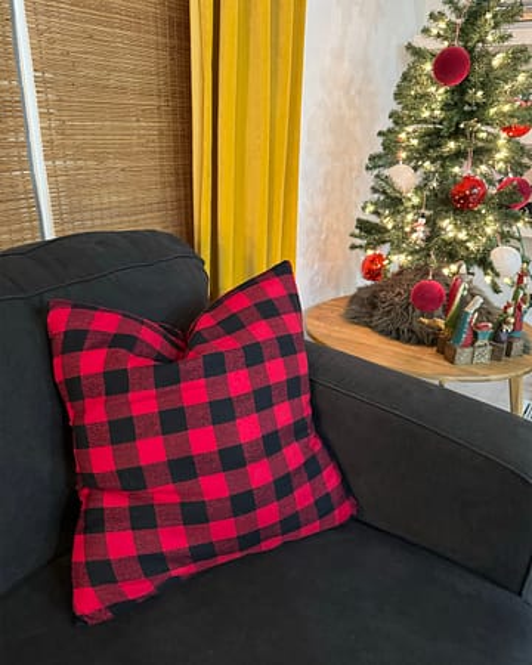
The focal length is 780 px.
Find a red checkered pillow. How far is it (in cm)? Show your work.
Location: (189, 441)
Edges: (107, 618), (281, 263)
Size in the image = √((281 - 107)² + (618 - 263)²) = 395 px
Real size ≈ 57.3 cm
Depth = focal length × real size / size in the image = 780 × 57.3 / 395 = 113.1 cm
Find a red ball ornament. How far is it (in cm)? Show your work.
Location: (451, 65)
Edges: (441, 82), (463, 48)
Size in the image = √((463 - 441)² + (82 - 48)²) = 40 px
Real size ≈ 8.2 cm
Depth = focal length × real size / size in the image = 780 × 8.2 / 40 = 159.9 cm
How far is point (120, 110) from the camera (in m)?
1.54
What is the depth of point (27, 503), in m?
1.15
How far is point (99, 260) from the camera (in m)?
1.27
